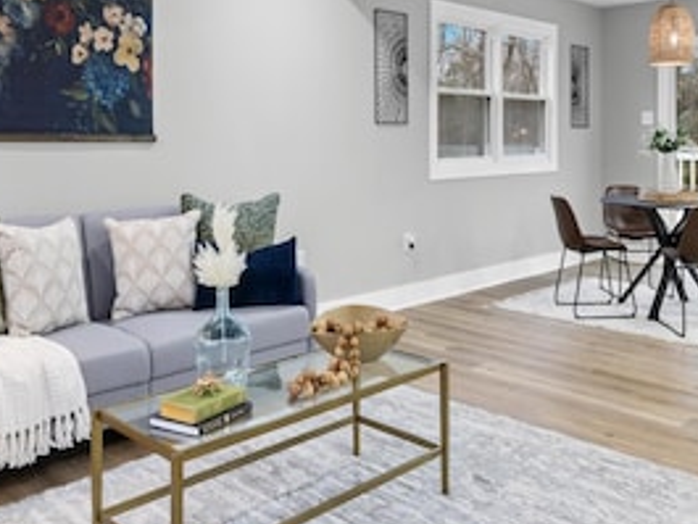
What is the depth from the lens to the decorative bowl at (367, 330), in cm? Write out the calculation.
Edges: (316, 317), (395, 343)
Actual size across the view ≈ 29.8 cm
Size in pixels = √((395 − 316)² + (343 − 317)²) = 83 px
Focal length ≈ 760 px
Distance from the camera = focal length × actual size ÷ size in pixels = 760 × 29.8 ÷ 83 = 272.9 cm
